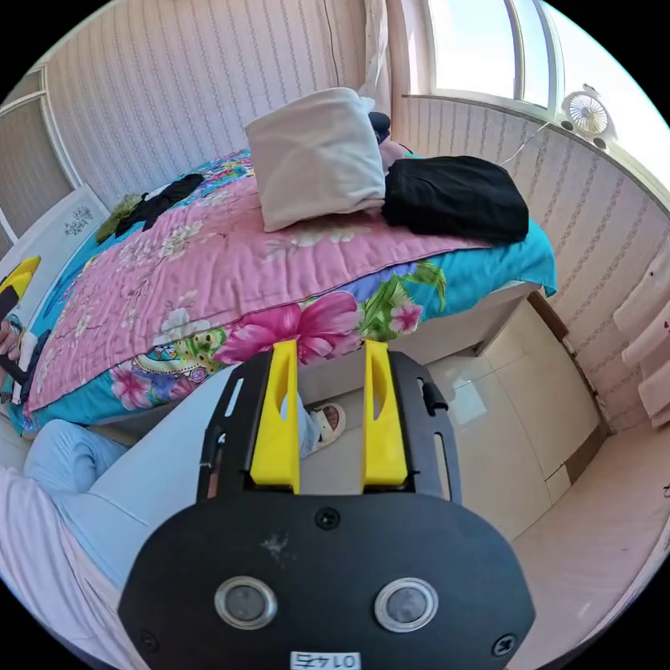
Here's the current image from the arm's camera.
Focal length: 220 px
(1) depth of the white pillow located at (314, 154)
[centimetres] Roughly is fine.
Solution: 39 centimetres
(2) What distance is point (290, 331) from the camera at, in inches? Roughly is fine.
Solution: 16 inches
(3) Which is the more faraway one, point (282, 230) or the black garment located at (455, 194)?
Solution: Point (282, 230)
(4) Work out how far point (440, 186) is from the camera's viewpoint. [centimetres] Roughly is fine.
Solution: 42 centimetres
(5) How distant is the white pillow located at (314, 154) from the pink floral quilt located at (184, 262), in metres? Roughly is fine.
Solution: 0.43 metres
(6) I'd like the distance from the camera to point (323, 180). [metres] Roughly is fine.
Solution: 0.42 metres
